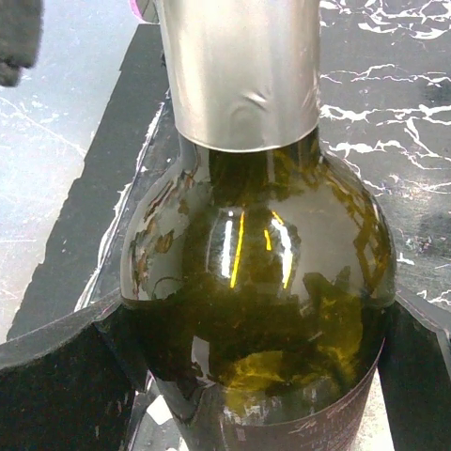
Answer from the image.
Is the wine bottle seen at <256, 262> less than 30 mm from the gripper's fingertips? No
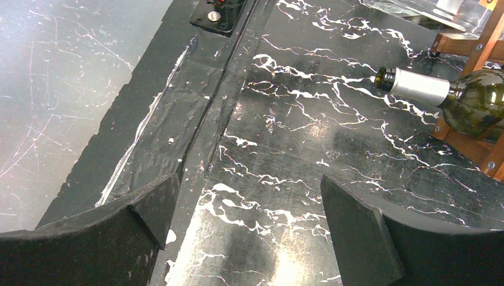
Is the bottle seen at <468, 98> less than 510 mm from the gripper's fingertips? Yes
